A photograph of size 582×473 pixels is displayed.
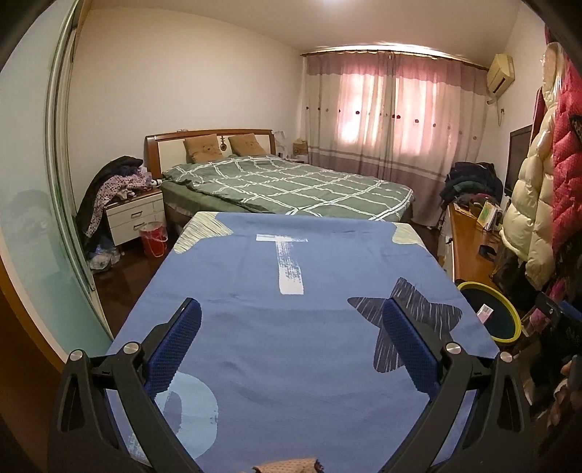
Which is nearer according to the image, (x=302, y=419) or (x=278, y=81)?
(x=302, y=419)

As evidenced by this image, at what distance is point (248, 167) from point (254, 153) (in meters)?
0.493

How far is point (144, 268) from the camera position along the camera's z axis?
5.234 feet

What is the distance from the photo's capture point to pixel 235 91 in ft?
8.054

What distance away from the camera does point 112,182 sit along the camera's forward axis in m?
1.456

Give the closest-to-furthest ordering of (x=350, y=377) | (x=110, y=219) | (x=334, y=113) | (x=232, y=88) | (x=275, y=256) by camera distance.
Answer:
(x=350, y=377) → (x=275, y=256) → (x=110, y=219) → (x=232, y=88) → (x=334, y=113)

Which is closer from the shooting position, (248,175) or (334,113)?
(248,175)

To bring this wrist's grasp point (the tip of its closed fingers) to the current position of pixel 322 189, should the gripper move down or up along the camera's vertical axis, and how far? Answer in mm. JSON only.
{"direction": "up", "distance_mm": 445}

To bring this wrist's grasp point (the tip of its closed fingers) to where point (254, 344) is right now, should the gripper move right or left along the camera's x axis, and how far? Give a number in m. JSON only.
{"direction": "left", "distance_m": 0.043}

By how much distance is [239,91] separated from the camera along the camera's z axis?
2494 mm

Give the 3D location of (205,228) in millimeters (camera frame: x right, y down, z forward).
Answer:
(-210, -29, 540)

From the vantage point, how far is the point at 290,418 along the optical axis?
177mm

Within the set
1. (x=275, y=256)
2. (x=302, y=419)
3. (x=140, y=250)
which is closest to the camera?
(x=302, y=419)

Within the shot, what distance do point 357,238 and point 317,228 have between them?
0.347 feet

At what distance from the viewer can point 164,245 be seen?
5.895 feet

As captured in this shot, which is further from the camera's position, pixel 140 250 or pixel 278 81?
pixel 278 81

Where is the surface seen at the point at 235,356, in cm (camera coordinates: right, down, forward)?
(-6.5, 14.4, 24.6)

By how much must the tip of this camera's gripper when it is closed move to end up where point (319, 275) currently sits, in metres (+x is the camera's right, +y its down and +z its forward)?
(0.057, 0.032, 0.278)

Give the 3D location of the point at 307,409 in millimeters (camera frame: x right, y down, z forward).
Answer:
(20, 180, 188)

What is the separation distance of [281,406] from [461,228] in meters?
1.637

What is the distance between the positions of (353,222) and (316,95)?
3521 millimetres

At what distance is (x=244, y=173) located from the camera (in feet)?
7.080

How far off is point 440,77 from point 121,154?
403.9cm

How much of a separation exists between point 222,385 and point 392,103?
350.4 centimetres

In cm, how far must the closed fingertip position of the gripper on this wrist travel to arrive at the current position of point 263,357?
16.4

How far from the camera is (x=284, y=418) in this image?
17.7 cm

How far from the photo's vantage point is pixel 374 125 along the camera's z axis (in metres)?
2.829
